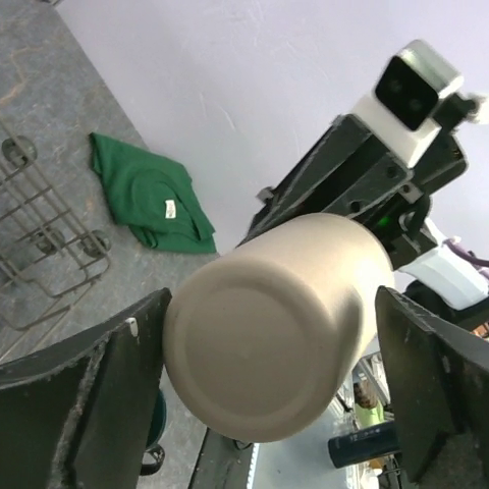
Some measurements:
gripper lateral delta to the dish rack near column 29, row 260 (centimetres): left by 28
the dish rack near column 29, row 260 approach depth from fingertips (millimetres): 197
